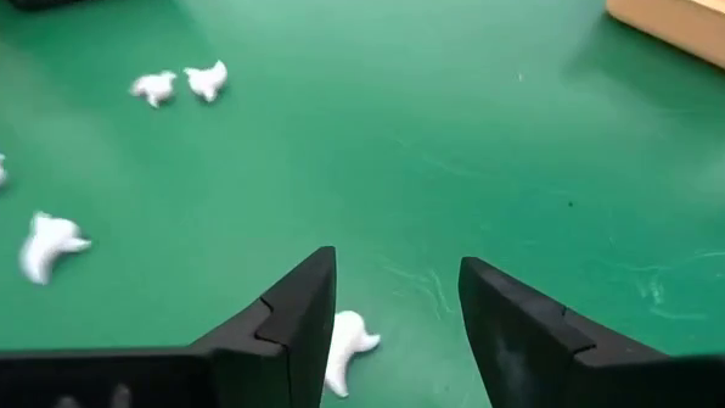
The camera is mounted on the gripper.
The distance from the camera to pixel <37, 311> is 18.5 centimeters.
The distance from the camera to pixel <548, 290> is 18.2 centimeters.
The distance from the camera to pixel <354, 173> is 23.0 centimeters.
